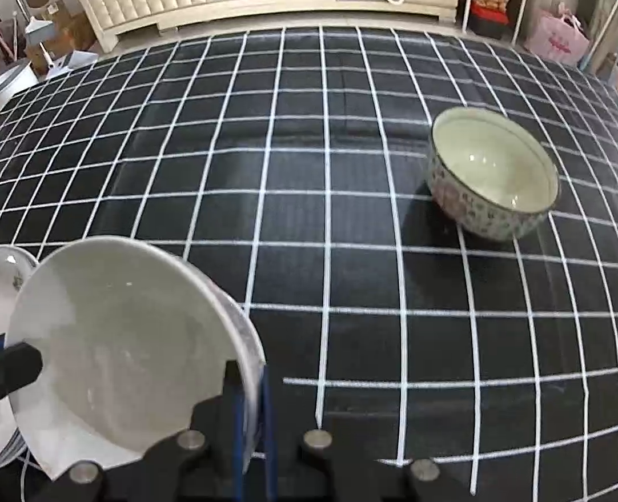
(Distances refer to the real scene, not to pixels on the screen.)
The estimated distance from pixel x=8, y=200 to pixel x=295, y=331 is 13.3 in.
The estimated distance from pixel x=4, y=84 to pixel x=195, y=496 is 68.0 in.
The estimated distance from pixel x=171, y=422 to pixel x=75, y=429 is 1.8 in.
